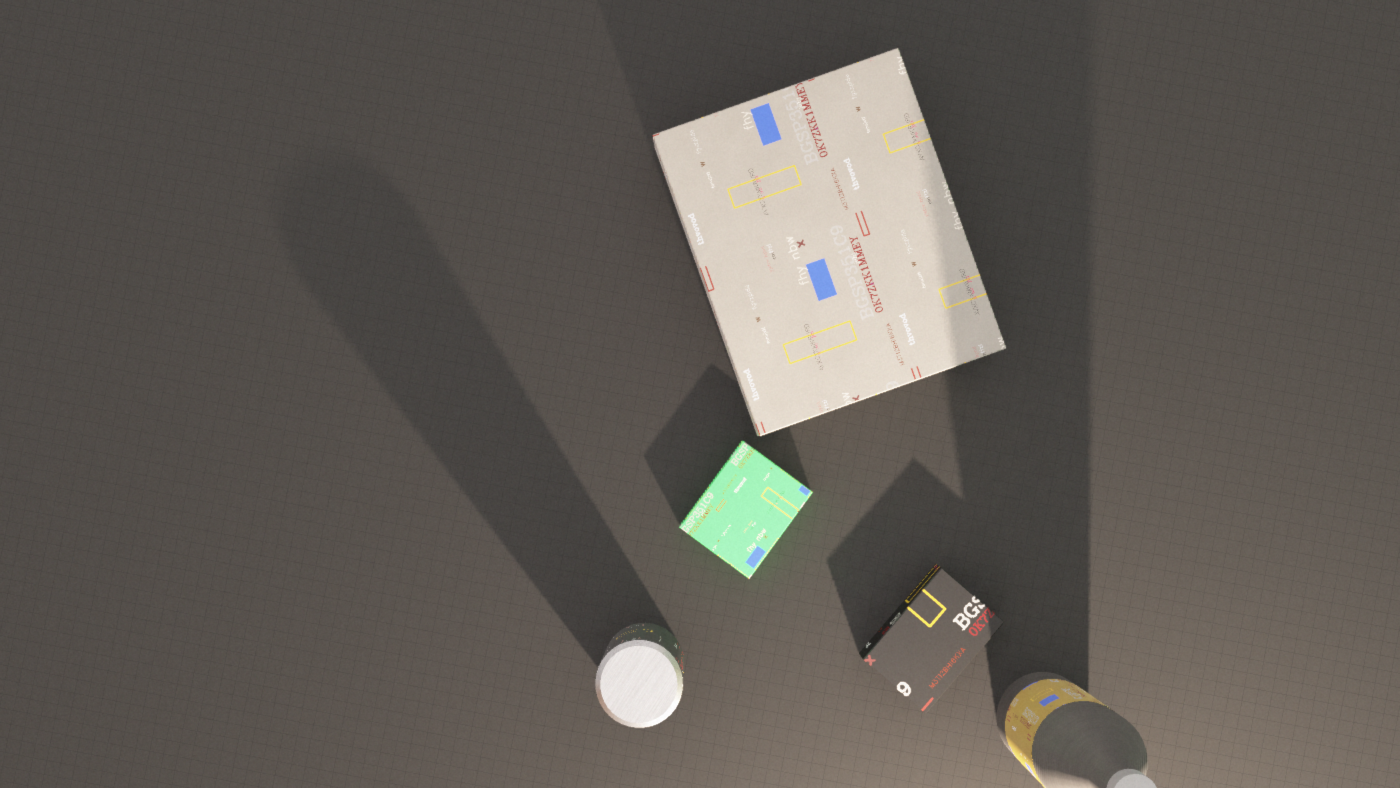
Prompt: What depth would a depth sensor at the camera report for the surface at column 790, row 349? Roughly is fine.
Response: 1.3 m

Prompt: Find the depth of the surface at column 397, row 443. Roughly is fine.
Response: 1.4 m

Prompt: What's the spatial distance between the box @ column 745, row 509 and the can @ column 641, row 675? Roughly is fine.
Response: 0.2 m

